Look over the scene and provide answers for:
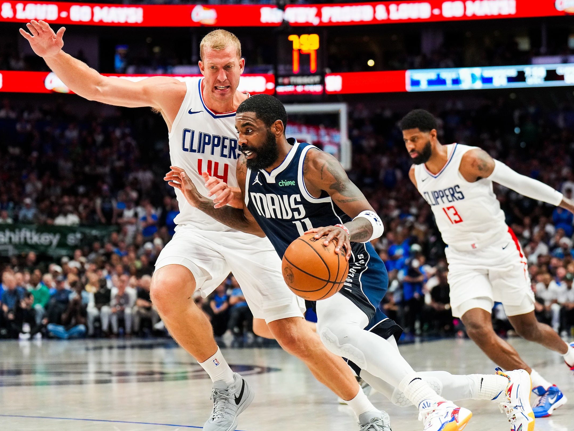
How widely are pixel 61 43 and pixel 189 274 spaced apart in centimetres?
155

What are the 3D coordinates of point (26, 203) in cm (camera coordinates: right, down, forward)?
(-669, -30, 2133)

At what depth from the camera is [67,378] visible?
8.48 m

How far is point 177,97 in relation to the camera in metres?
5.14

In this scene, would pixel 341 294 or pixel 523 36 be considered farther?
pixel 523 36

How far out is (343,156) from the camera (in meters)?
16.9

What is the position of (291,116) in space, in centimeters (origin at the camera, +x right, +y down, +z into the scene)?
(10, -230, 1928)

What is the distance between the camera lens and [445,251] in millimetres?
6612

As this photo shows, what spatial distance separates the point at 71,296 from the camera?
1578 cm

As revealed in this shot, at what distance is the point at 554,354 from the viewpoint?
34.7ft

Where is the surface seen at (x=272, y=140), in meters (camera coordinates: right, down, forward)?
(-0.08, -0.40, 4.43)

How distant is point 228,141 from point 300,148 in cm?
74

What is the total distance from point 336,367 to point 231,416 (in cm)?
72

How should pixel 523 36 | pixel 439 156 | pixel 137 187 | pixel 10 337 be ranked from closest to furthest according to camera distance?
pixel 439 156 < pixel 10 337 < pixel 137 187 < pixel 523 36

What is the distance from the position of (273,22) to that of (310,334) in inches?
835

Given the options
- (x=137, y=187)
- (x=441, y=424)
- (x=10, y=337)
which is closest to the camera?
(x=441, y=424)

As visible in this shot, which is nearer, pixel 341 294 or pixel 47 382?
pixel 341 294

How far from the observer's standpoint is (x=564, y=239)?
53.6ft

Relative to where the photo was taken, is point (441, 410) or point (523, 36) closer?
point (441, 410)

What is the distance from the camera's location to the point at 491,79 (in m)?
22.5

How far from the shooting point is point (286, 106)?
17.3 m

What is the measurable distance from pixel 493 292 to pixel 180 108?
2.84 metres

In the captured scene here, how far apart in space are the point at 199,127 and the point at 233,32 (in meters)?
22.2
